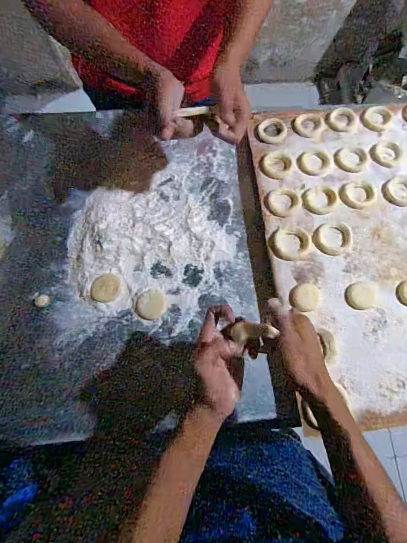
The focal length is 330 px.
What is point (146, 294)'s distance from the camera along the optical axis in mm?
611

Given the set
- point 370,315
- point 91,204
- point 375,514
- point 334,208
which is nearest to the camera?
point 375,514

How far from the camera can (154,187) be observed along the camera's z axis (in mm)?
684

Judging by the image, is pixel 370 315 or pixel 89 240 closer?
pixel 370 315

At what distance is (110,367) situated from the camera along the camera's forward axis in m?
0.580

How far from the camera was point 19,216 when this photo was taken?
2.193ft

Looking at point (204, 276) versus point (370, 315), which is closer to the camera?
point (370, 315)

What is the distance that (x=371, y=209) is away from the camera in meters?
0.595

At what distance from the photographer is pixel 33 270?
2.085ft

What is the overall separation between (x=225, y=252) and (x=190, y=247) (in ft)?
0.221

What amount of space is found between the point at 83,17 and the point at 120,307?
1.955 feet

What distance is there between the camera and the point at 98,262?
623 mm

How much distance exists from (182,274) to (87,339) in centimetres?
19.1

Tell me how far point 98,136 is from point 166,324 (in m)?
0.451

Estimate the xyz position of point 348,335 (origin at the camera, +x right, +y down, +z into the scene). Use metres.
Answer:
(0.237, 0.101, 0.531)

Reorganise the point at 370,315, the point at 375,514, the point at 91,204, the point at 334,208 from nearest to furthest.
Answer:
the point at 375,514, the point at 370,315, the point at 334,208, the point at 91,204

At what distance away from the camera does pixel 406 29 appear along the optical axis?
130.4cm

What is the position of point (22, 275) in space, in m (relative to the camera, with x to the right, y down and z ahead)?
(-0.316, 0.002, 0.634)

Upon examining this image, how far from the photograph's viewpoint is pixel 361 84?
5.081 feet

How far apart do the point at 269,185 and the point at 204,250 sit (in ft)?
0.586

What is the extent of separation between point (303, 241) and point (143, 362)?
339mm

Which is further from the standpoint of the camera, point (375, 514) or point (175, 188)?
point (175, 188)

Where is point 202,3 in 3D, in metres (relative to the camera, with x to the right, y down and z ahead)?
(-0.003, -0.514, 0.591)
